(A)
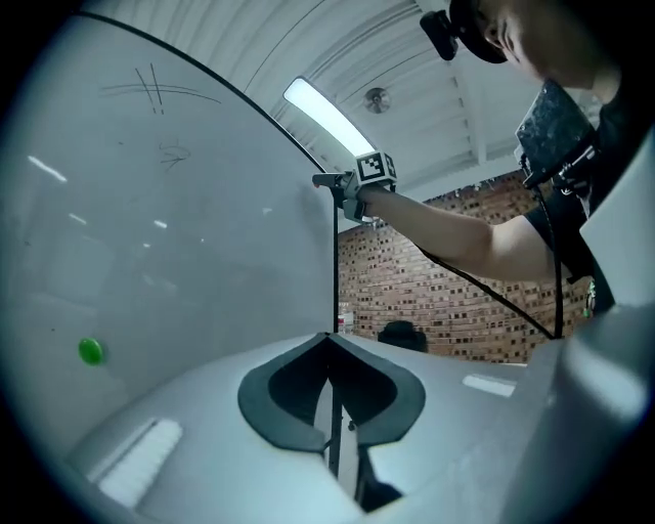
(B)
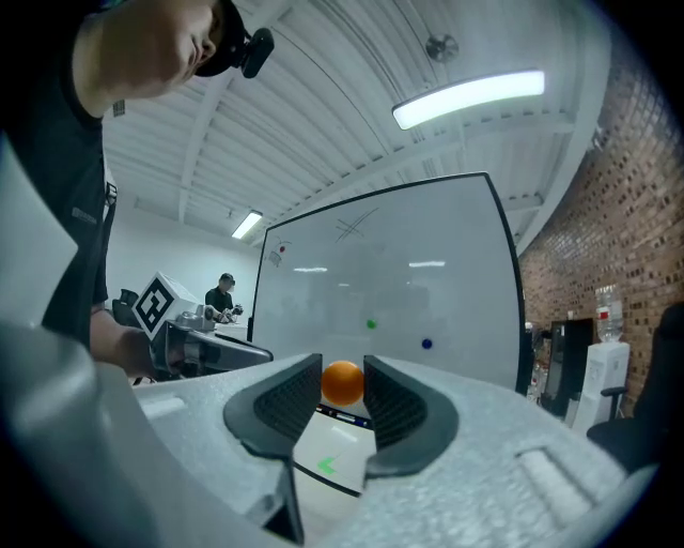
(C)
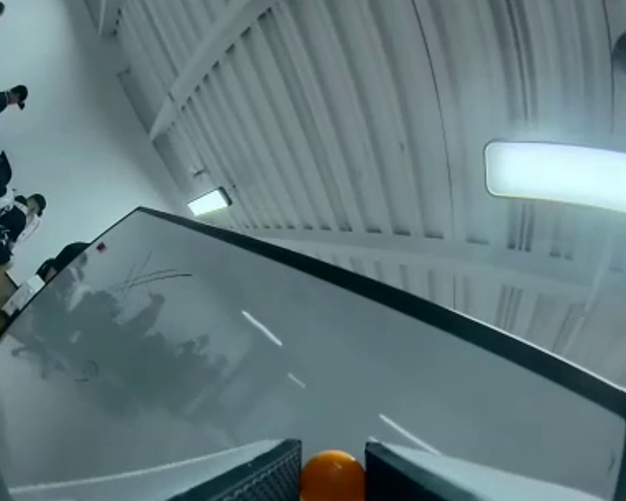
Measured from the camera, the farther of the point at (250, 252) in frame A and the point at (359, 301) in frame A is the point at (359, 301) in frame A.
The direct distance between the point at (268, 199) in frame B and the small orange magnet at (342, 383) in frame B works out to 2.98 m.
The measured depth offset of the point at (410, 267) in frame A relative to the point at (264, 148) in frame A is 1.40 m.
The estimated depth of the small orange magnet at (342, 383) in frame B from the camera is 0.10 m.
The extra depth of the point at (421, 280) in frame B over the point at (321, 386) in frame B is 0.39 m.
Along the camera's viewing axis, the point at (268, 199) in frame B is 2.44 m out.
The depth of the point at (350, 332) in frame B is 0.56 m.
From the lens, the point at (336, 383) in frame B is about 0.10 m away.
